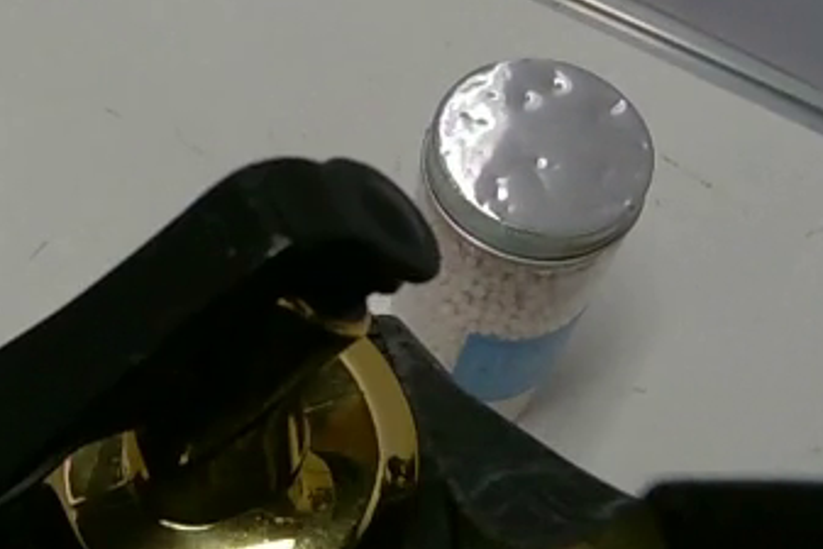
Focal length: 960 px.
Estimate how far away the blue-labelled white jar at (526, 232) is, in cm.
24.8
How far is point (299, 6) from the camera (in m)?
0.470
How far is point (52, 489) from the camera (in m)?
0.097
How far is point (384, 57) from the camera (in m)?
0.452
